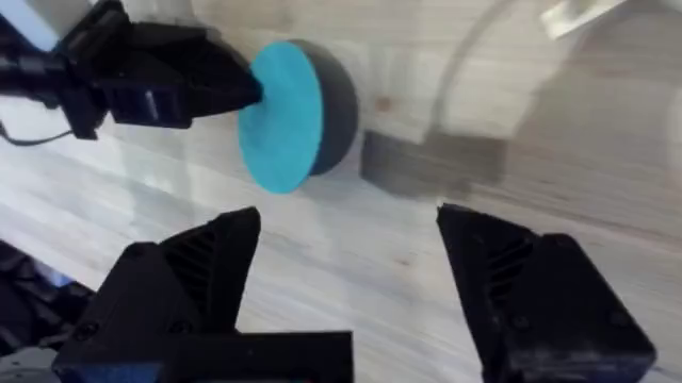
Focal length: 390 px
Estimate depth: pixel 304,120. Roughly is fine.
~11 in
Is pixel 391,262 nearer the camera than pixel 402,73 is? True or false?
False
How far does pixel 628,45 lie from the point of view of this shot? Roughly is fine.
~8 in
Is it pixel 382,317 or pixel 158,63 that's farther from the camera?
Pixel 382,317
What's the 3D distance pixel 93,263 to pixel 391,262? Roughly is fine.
~19 in
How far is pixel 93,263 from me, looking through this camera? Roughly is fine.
~22 in
